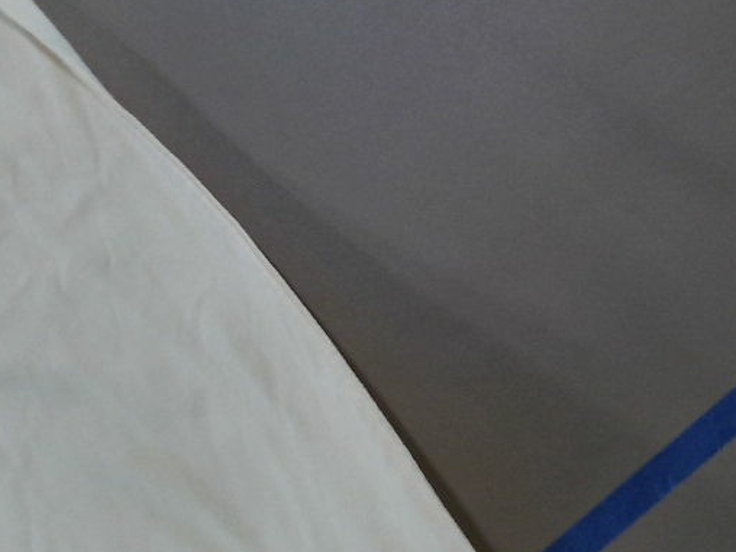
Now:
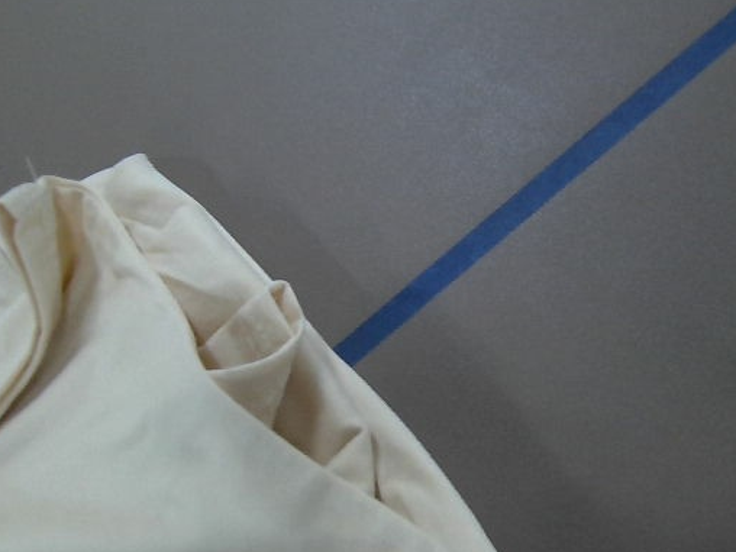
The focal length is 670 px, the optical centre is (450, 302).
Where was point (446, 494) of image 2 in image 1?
out of view
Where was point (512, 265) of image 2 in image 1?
out of view
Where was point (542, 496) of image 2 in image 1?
out of view
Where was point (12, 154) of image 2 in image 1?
out of view
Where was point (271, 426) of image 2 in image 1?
out of view
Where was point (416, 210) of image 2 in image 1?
out of view
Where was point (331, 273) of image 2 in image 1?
out of view
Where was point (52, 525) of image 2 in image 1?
out of view
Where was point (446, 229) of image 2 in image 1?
out of view
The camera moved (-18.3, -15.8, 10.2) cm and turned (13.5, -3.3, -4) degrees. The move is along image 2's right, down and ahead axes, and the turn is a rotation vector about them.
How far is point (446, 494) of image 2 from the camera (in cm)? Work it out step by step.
In image 1: out of view, so can't triangulate
Depth ≈ 18.6 cm
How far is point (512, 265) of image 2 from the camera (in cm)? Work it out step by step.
In image 1: out of view, so can't triangulate
Depth ≈ 22.2 cm
